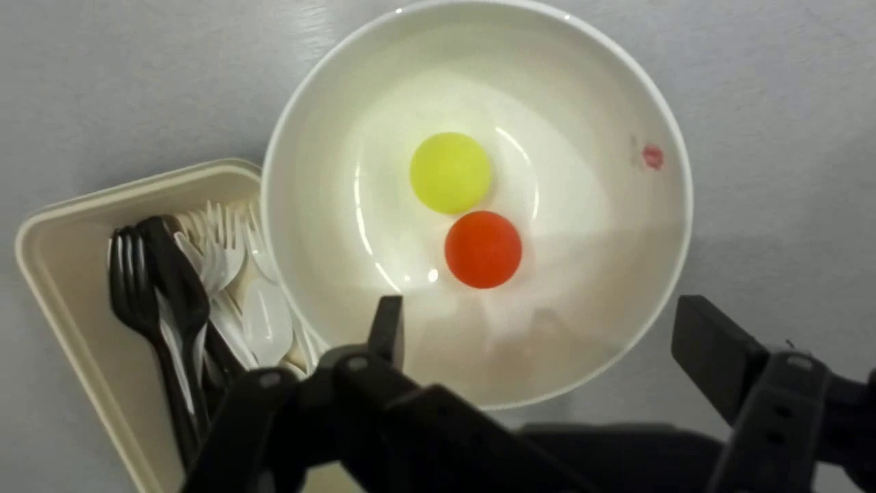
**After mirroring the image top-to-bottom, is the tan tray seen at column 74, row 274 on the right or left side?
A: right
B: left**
B

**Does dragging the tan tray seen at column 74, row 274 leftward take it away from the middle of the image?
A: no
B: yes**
B

